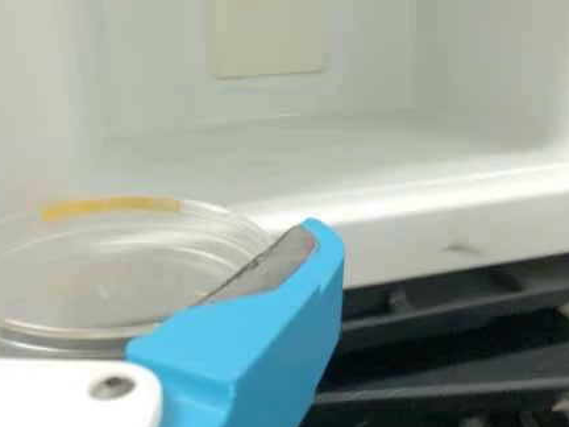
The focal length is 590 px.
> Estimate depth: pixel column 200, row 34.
47.3 cm
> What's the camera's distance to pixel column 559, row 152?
31.6 cm
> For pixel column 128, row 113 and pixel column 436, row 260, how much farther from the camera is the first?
22.4 cm
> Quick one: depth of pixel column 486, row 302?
25.8 cm
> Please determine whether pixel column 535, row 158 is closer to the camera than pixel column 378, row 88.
yes
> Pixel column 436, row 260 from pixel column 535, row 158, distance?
10.0 cm
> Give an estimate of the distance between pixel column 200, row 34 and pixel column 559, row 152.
28.8 cm
